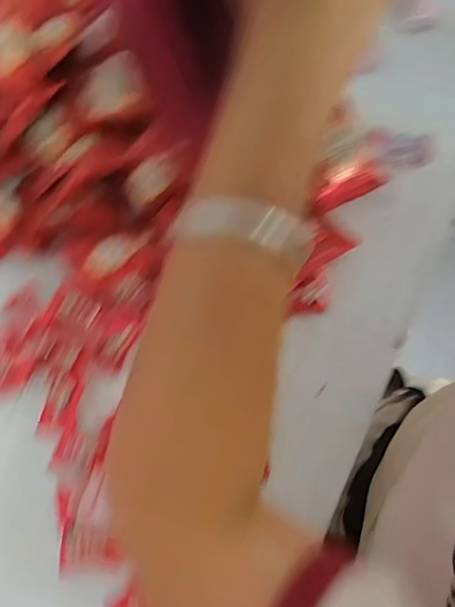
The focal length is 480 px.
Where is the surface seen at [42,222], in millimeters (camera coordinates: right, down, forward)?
(-136, -57, 366)

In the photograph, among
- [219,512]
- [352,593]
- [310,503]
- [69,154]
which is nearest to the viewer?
[352,593]

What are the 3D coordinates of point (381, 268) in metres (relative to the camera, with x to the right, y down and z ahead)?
(0.117, -0.023, 0.394)

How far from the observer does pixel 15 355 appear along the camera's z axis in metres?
0.34

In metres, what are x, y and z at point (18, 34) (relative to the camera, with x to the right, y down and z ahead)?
(-0.148, -0.183, 0.376)

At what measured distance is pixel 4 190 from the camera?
0.38 metres

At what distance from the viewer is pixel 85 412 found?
0.32 meters

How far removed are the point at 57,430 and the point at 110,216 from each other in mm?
161

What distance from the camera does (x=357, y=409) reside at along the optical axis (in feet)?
1.15

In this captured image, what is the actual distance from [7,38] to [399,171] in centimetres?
30.1

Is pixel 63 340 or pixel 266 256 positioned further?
pixel 63 340

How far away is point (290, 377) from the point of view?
1.144 feet

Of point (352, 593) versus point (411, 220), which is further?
point (411, 220)

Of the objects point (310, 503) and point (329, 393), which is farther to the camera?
point (329, 393)

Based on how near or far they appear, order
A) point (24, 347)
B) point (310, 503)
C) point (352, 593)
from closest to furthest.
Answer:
1. point (352, 593)
2. point (310, 503)
3. point (24, 347)

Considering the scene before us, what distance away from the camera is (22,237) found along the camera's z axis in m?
0.37

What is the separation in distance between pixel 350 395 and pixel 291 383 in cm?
4.6

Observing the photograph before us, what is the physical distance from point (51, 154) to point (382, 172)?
0.25 meters

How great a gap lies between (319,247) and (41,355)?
0.21 m

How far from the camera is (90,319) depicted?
1.126 feet

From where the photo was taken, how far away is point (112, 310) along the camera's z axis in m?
0.35

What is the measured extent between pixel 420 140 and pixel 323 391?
0.22 meters

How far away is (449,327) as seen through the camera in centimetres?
104.1
